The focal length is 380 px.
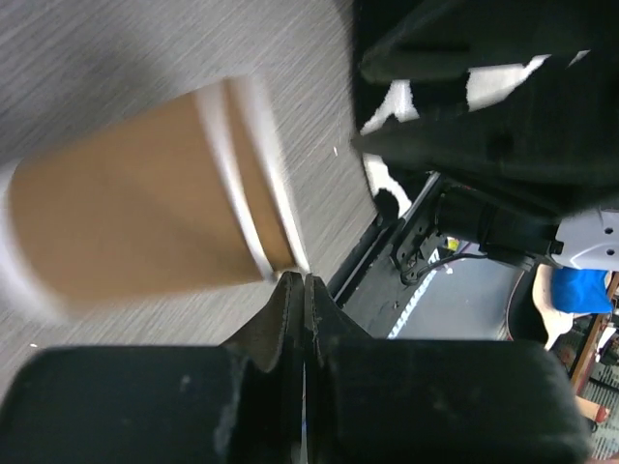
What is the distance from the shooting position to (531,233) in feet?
1.205

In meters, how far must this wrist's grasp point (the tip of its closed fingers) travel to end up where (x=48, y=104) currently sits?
0.153

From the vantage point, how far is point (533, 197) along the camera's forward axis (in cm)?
12.7

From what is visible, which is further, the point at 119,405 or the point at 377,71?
the point at 377,71

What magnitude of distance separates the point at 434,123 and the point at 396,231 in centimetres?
32.0

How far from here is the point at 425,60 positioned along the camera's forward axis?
0.468ft

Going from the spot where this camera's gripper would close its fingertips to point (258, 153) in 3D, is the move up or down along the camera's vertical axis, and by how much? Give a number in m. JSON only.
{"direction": "up", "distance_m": 0.043}

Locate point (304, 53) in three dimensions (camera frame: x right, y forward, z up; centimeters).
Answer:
(-0.5, 28.3, 13.5)

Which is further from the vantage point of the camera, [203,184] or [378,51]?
[378,51]

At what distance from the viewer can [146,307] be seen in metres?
0.245

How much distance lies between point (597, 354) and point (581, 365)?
0.194m

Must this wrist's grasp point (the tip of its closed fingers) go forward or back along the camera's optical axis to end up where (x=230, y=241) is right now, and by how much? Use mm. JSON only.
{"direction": "back", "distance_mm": 26}

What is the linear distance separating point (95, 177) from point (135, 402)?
11.2cm

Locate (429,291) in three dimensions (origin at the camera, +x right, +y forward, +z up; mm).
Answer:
(165, 524, -79)

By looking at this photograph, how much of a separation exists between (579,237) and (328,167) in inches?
9.26

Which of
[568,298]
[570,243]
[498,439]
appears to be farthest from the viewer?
[568,298]

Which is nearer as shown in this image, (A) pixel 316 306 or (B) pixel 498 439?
(B) pixel 498 439

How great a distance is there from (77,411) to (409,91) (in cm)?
32.3

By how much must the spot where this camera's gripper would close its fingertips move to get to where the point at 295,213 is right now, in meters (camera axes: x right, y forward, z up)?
(-0.009, 0.167, 0.036)

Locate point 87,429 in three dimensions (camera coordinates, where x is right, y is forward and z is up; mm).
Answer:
(-18, 30, -15)

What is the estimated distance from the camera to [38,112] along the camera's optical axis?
7.18 inches

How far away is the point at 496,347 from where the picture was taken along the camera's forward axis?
0.112ft

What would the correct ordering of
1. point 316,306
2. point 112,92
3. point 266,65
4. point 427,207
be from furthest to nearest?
point 427,207, point 266,65, point 112,92, point 316,306

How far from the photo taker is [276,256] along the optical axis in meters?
0.131

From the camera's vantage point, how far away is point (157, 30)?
0.209 meters

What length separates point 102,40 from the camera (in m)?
0.193
